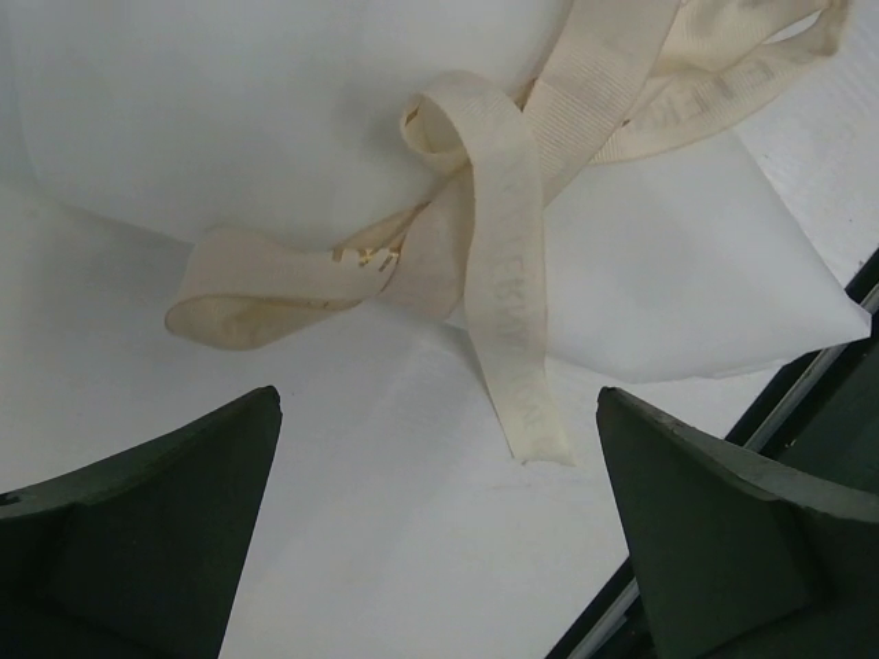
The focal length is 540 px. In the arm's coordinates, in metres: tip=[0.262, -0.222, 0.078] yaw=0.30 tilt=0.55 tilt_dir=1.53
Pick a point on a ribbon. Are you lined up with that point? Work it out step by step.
Ribbon: pixel (642, 78)
Spot straight below the gripper: (405, 321)
Error right in the image ≈ 0.055 m
Error up in the image ≈ 0.082 m
Image right, in the arm's axes = (cos(yaw), sin(yaw)) = (cos(0.30), sin(0.30)) = (0.955, 0.296)
Image up, in the arm's axes = (-sin(yaw), cos(yaw)) = (-0.296, 0.955)
Move = error right · image right + error up · image up = 0.055 · (0.955, 0.296) + 0.082 · (-0.296, 0.955) = (0.028, 0.095) m
New position = tip + move = (0.262, -0.222) + (0.028, 0.095) = (0.290, -0.127) m
Distance to move = √(0.028² + 0.095²) = 0.099 m
Lined up (within 0.02 m)? 0.099 ≥ 0.02, so no
